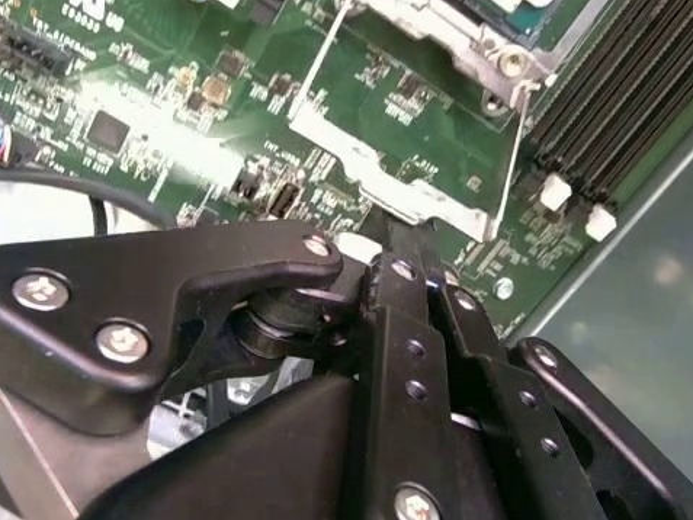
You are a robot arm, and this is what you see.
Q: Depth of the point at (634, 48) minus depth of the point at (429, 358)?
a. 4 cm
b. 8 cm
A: b
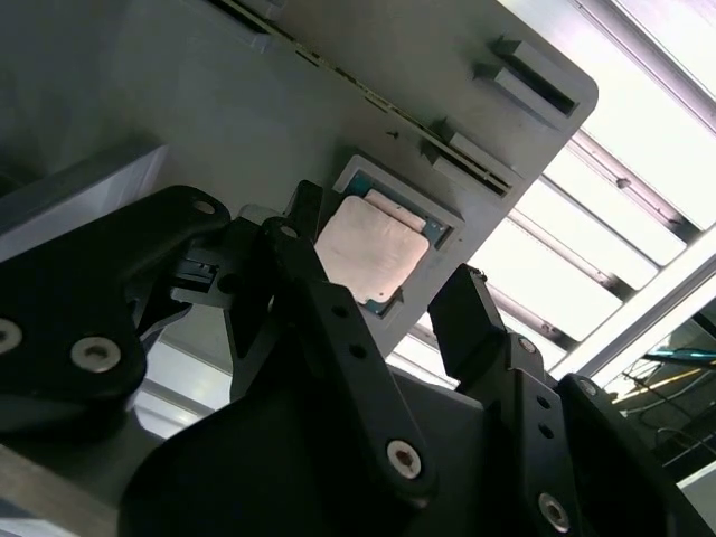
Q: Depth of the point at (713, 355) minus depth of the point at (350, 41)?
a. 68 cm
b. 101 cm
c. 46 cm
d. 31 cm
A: b
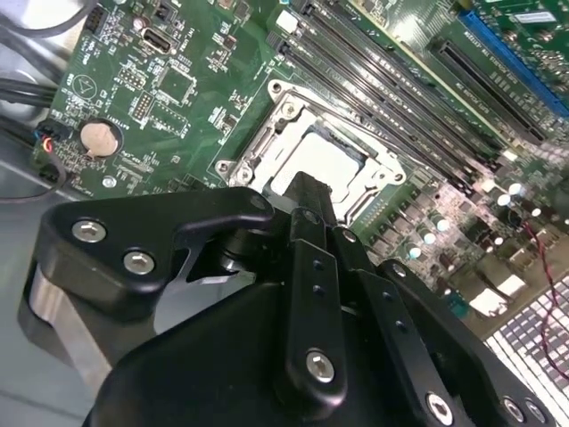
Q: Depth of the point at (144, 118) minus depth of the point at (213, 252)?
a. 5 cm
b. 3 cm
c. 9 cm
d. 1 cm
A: c
